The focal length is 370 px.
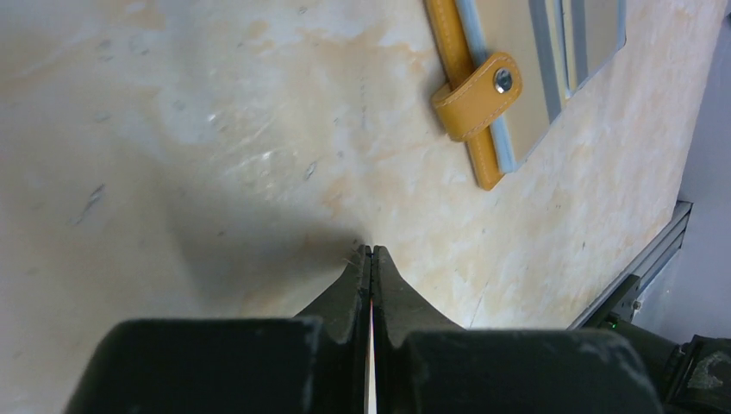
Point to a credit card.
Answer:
(371, 379)

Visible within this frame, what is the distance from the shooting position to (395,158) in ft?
0.497

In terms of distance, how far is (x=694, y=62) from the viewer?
38.2cm

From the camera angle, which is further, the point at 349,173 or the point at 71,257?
the point at 349,173

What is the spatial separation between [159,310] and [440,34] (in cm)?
13.7

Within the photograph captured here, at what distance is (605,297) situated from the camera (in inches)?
15.50

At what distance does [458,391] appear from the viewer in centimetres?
3.0

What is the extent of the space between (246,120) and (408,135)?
68mm

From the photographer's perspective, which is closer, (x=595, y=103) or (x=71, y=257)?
(x=71, y=257)

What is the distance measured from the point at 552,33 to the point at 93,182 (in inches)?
7.84

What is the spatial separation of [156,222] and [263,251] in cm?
3.4

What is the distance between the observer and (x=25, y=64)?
7.8 centimetres

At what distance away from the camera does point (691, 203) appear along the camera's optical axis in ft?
1.798

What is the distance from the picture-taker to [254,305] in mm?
128

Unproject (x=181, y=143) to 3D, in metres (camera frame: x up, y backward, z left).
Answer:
(0.017, -0.101, 0.052)

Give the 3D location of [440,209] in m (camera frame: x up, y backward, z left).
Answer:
(-0.001, -0.178, -0.033)

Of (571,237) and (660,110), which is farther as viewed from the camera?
(660,110)

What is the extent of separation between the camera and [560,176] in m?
0.252
